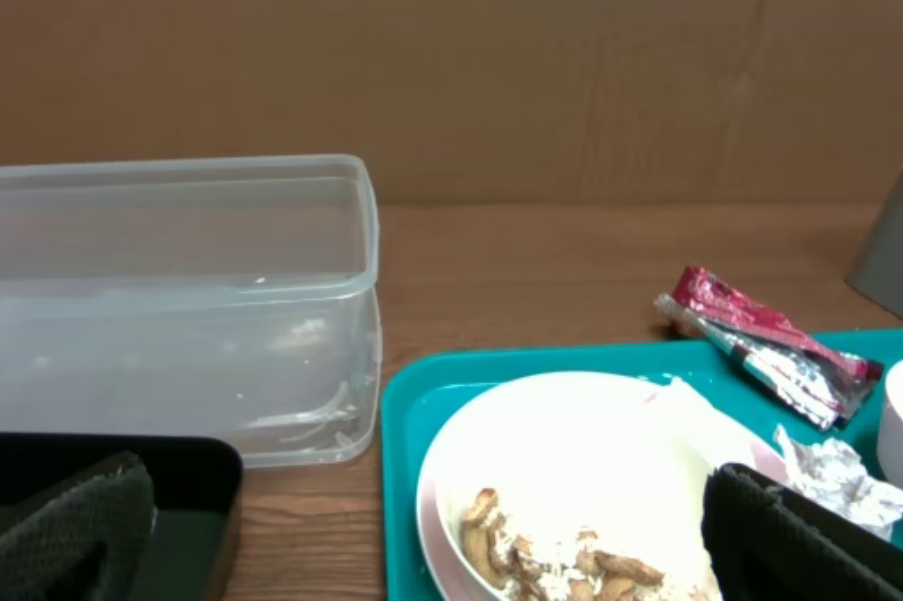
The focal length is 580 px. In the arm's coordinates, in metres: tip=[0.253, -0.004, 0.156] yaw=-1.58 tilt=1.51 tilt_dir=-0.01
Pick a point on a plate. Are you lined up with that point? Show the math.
Plate: at (589, 494)
Going straight down, the gripper lands: below the picture
Gap right in the picture ~ 0.079 m
Gap up in the picture ~ 0.124 m
Picture right, in the arm's axes = (cos(yaw), sin(yaw)) = (cos(-1.58), sin(-1.58)) = (-0.009, -1.000)
Picture up, in the arm's axes = (-sin(yaw), cos(yaw)) = (1.000, -0.009)
Move = gap right * picture right + gap up * picture up = 0.079 * (-0.009, -1.000) + 0.124 * (1.000, -0.009) = (0.123, -0.080) m
Target = tip + move = (0.253, -0.004) + (0.123, -0.080) = (0.376, -0.084) m
Distance to move = sqrt(0.123**2 + (-0.080)**2) = 0.147 m
Lined up (within 0.02 m)? 0.147 >= 0.02, so no
